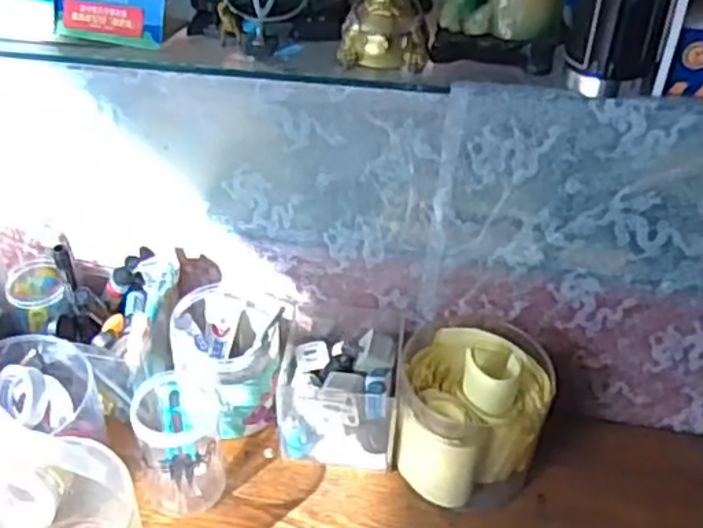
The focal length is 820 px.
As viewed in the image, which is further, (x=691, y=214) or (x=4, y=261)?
(x=4, y=261)

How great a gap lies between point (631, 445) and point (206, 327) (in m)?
0.410

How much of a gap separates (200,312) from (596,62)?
39.9cm

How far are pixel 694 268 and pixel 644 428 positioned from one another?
0.186m

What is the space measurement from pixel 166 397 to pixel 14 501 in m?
0.159

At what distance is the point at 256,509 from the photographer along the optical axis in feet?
2.375

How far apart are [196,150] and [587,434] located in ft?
1.485

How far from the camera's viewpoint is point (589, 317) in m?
0.749

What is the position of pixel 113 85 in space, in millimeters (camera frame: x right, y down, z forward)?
(-203, -152, 681)

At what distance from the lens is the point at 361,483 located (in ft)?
2.469

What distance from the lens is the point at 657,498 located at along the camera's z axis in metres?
0.748

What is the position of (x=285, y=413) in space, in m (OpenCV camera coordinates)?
(-0.060, 0.134, 0.737)

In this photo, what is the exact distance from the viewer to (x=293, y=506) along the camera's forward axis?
2.395 feet

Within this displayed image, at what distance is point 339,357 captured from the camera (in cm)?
76.1

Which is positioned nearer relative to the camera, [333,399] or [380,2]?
[380,2]

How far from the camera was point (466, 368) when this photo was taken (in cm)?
70.7

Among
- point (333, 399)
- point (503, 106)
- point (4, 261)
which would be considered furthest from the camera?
point (4, 261)

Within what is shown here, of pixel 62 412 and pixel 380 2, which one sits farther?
pixel 62 412

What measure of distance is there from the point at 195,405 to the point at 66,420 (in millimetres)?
117

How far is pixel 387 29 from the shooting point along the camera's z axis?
66.3 cm

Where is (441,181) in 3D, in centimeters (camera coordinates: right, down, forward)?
(7.3, -6.8, 69.3)

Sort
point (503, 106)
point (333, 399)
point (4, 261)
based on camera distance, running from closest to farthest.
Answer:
1. point (503, 106)
2. point (333, 399)
3. point (4, 261)

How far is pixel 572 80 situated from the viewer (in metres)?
0.651
